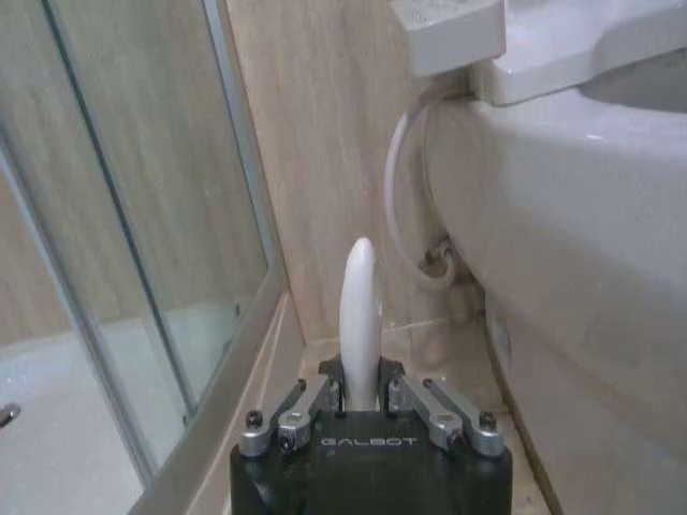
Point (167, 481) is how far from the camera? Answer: 0.326 m
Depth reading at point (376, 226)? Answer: 0.718 m
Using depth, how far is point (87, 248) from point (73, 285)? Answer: 0.028 m
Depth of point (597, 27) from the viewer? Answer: 0.325 m
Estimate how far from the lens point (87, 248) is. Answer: 0.299 m
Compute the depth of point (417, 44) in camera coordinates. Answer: 0.226 m
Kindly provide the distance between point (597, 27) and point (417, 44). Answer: 0.224 m
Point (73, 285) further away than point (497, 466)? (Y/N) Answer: Y
